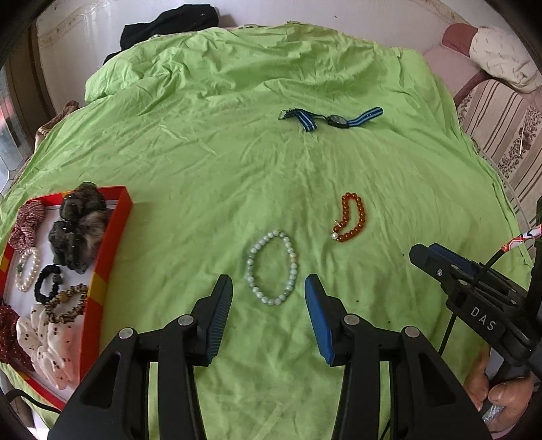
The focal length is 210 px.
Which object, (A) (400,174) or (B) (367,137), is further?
(B) (367,137)

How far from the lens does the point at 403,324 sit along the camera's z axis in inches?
6.15

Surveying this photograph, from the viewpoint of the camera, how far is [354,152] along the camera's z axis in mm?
307

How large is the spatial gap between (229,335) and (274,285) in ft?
0.20

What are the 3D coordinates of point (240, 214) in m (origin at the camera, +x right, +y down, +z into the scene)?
(-0.031, -0.012, 0.219)

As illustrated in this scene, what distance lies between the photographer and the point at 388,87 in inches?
14.48

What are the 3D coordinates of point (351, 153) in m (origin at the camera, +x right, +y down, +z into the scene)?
(0.134, -0.119, 0.305)

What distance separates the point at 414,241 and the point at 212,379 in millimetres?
262

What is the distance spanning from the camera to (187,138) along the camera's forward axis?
298 millimetres

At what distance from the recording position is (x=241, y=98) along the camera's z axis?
1.208ft

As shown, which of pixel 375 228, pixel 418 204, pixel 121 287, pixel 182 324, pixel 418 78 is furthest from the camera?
pixel 418 78

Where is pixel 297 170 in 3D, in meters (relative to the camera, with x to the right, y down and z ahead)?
(0.037, -0.073, 0.265)

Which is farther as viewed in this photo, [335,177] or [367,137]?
[367,137]

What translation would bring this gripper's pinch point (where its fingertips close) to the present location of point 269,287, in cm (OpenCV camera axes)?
(0.0, 1.9, 4.9)

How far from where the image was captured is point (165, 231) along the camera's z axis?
20.3 centimetres

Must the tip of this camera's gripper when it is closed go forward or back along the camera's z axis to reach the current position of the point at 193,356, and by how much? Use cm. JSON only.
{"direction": "back", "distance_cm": 7.1}

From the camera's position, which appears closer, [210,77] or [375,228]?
[375,228]

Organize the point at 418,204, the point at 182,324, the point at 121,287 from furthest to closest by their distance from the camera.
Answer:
the point at 418,204 > the point at 121,287 > the point at 182,324

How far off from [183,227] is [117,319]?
0.12m

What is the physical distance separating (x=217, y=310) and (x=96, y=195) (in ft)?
0.69

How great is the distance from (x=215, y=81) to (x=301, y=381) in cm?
54.1

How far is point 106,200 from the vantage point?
0.673 ft

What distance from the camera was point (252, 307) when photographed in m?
0.17

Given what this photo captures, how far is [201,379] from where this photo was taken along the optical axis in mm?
124

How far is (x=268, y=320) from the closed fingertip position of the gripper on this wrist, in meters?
0.05

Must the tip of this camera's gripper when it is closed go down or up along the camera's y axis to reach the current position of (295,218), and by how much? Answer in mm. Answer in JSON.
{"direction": "up", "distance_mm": 44}

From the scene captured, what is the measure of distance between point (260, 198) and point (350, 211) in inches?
4.25
